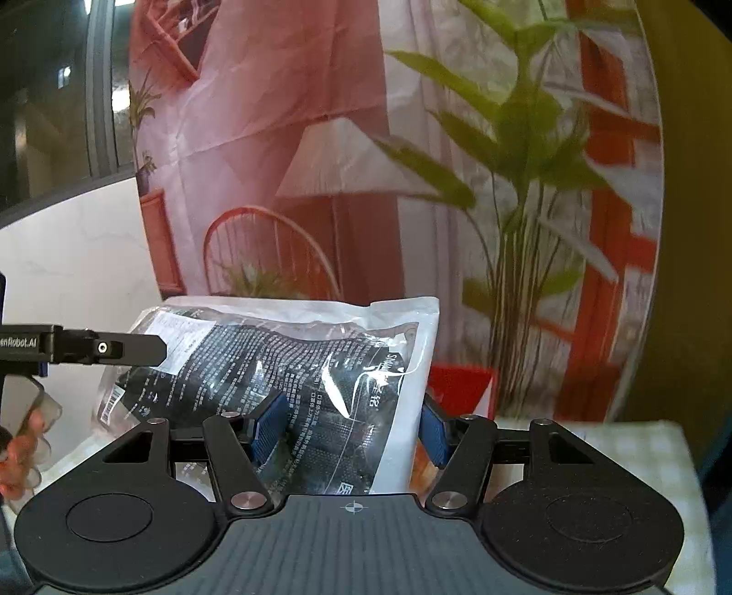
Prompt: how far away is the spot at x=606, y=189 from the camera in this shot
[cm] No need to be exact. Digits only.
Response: 33

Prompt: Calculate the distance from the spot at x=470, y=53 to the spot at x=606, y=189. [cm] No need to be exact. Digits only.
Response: 26

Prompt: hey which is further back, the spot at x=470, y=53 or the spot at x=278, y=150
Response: spot at x=278, y=150

